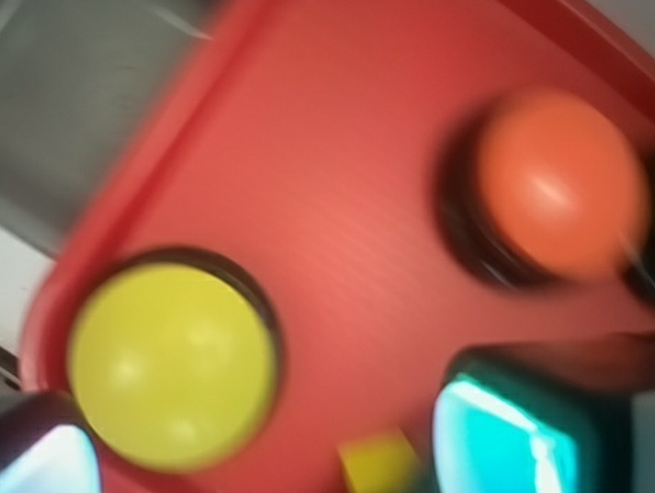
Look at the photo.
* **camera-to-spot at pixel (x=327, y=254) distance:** 20.0 centimetres.
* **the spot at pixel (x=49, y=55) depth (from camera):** 19.7 centimetres.
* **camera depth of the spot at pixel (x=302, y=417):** 19.3 centimetres.
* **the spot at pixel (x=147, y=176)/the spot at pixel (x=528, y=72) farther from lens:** The spot at pixel (x=528, y=72).
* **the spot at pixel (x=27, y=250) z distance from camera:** 18.0 centimetres.
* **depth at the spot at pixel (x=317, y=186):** 20.2 centimetres.
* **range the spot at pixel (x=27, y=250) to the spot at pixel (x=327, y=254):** 12.8 centimetres.
